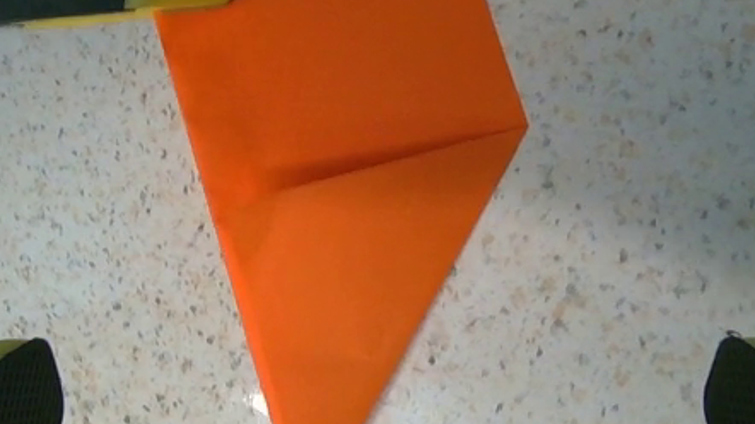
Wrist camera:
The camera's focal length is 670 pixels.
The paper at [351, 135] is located one hundred fourteen millimetres from the end effector's fingertips.
